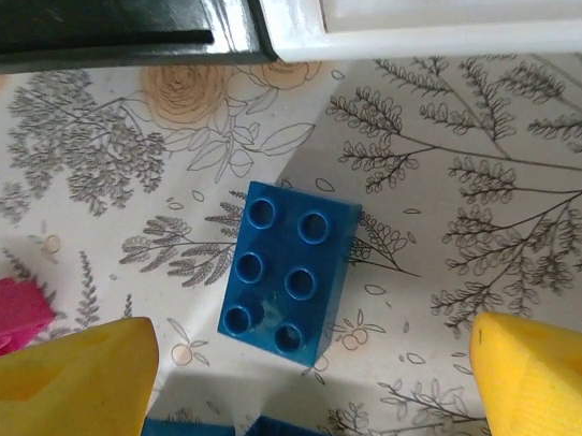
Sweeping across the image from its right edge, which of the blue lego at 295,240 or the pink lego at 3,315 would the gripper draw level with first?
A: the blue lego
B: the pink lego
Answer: A
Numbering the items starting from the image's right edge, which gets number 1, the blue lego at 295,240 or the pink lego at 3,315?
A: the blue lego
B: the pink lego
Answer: A
